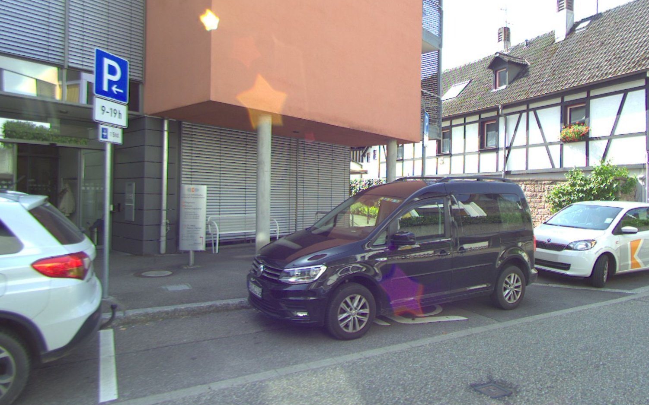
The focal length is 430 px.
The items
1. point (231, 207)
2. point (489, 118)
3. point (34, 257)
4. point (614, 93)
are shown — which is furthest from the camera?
point (489, 118)

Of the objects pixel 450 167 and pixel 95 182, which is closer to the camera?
pixel 95 182

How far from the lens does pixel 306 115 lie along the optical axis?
953 centimetres

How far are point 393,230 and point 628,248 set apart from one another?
556cm

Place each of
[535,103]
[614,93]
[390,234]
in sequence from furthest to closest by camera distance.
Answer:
[535,103], [614,93], [390,234]

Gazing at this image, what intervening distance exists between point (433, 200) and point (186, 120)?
6.84 metres

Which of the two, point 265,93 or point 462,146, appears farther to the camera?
point 462,146

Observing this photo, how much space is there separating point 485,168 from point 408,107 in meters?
7.96

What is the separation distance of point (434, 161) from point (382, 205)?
1614cm

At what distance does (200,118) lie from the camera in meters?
9.98

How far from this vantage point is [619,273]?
325 inches

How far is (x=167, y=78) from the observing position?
862cm

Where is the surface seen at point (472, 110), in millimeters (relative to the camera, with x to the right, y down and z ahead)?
(6835, -4087, 19219)

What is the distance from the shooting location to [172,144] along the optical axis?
10072mm

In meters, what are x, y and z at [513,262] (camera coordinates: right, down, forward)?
(2.81, 0.86, 6.22)

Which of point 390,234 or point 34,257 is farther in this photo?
point 390,234

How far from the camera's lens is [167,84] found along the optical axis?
8.65 metres

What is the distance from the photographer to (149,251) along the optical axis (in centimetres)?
963

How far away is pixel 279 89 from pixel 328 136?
391 cm

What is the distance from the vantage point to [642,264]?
799cm

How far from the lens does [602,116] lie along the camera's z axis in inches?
555

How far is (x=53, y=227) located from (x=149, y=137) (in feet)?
20.9

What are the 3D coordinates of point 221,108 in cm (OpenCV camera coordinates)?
(-204, -181, 856)
